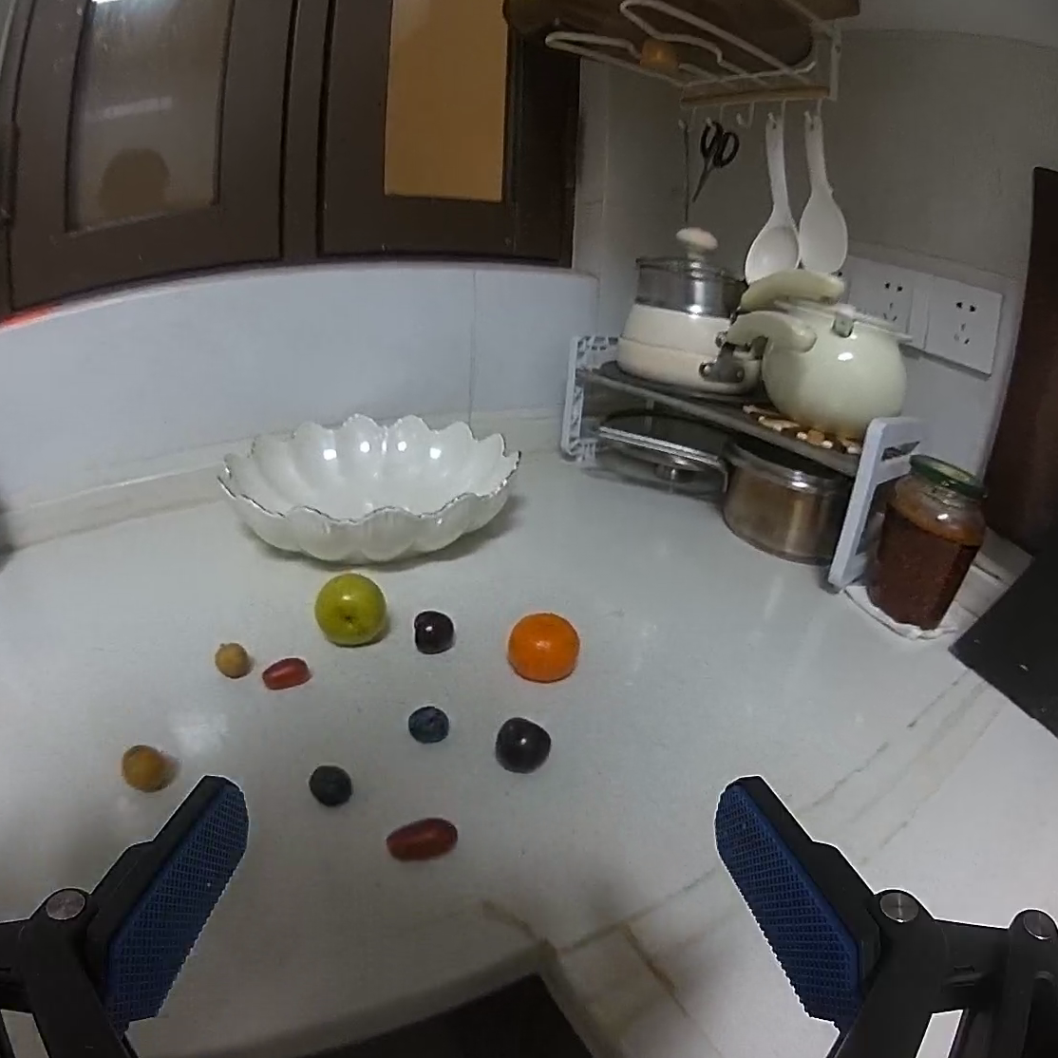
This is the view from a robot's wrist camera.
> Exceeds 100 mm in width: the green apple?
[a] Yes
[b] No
[b]
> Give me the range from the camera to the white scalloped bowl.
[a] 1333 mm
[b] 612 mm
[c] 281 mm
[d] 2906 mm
[b]
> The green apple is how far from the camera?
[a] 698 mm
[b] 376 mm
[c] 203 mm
[b]
